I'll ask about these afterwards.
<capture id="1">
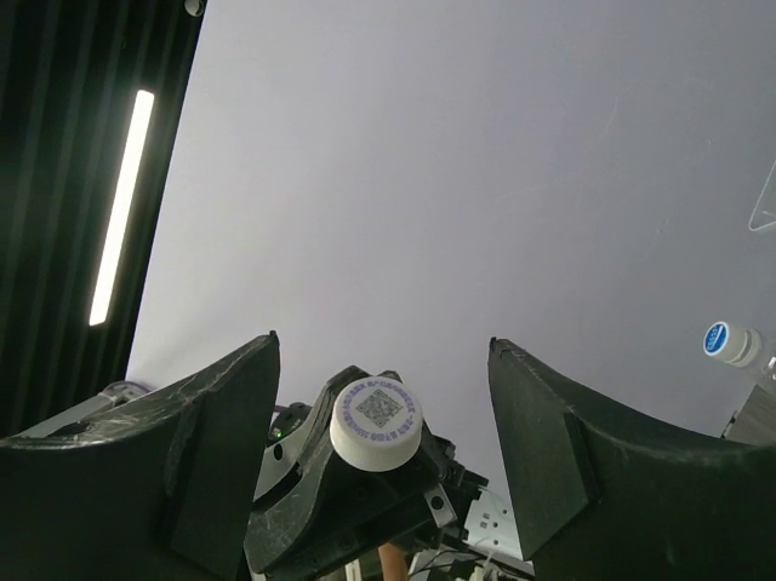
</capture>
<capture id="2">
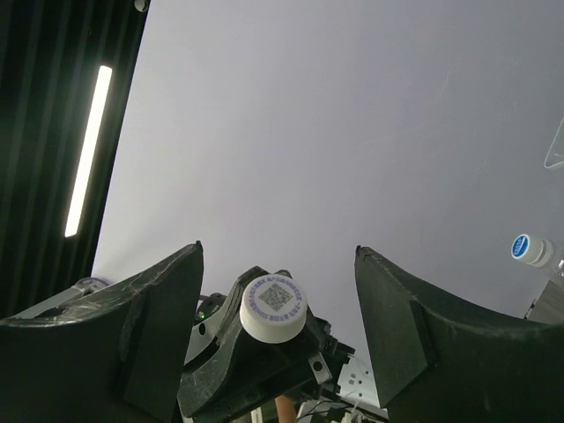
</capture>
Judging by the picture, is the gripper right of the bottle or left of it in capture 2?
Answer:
Left.
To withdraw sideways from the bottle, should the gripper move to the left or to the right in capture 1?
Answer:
Left.
